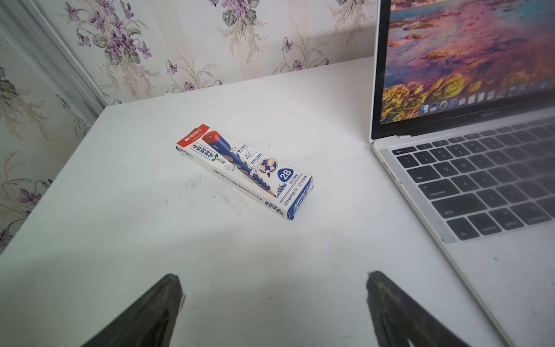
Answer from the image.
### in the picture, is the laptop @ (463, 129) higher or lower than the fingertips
higher

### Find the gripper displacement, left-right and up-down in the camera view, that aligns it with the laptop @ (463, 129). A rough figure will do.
225 mm to the right / 25 mm up

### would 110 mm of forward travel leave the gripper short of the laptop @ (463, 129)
yes

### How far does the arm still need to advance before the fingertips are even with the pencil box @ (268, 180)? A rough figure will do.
119 mm

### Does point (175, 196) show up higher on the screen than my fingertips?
yes

